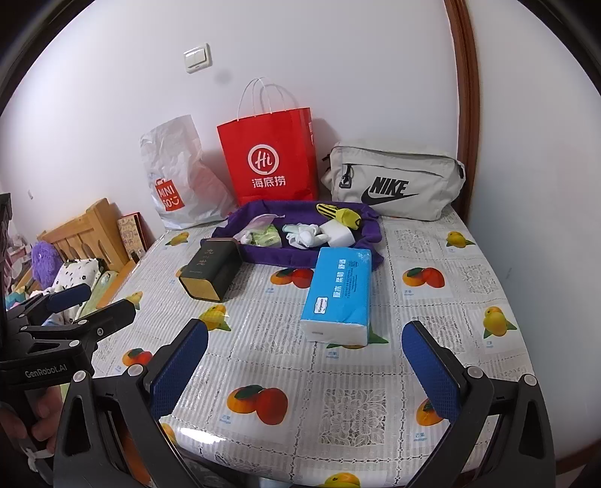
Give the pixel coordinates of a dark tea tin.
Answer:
(212, 268)

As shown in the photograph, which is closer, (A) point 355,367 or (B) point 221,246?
(A) point 355,367

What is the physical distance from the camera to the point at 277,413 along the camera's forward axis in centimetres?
23.9

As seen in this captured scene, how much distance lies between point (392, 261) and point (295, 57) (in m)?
0.60

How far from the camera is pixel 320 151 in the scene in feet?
2.13

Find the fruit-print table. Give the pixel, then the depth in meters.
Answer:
(301, 375), 0.279 meters

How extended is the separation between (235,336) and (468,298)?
40.0cm

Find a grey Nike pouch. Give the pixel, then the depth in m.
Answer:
(394, 184), 0.508 m

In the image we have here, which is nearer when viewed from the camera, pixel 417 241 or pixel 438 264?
pixel 438 264

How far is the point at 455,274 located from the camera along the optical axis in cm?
37.7

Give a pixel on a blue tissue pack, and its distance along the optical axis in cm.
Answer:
[337,294], 30.9 cm

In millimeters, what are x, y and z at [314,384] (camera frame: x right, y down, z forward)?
(12, 168, 267)

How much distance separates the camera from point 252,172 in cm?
58.2

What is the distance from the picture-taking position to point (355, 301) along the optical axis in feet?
0.97

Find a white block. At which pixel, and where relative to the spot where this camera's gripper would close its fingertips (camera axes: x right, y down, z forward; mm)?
[336, 233], offset (61, -80, 321)

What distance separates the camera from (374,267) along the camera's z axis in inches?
16.55

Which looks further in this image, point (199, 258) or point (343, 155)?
point (343, 155)

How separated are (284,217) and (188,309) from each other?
1.106ft

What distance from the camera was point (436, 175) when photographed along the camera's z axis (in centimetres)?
47.7

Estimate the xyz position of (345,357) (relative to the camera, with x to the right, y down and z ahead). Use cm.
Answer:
(5.5, 14.1, 29.2)

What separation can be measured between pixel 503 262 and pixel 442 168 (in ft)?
1.05

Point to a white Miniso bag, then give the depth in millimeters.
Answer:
[177, 180], 518 millimeters

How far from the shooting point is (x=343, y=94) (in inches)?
21.06
